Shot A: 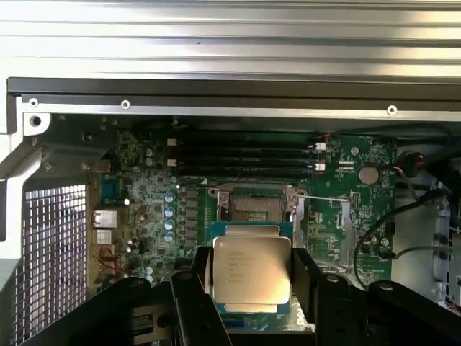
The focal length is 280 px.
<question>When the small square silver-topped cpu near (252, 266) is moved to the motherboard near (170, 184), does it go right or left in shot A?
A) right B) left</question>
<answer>B) left</answer>
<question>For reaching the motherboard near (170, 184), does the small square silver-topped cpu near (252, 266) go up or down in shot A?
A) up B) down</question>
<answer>A) up</answer>
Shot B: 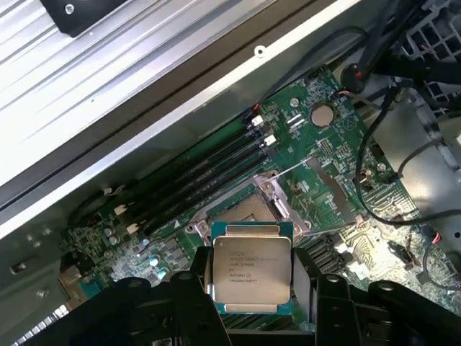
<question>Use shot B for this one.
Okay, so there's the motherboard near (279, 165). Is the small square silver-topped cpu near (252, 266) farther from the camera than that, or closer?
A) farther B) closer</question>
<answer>B) closer</answer>
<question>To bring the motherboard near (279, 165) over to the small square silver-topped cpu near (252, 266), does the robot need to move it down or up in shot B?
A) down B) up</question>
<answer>A) down</answer>
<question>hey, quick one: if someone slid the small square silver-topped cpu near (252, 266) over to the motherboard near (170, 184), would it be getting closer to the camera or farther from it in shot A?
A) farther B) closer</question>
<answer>A) farther</answer>
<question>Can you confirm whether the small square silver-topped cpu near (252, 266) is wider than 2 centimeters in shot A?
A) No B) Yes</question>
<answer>B) Yes</answer>
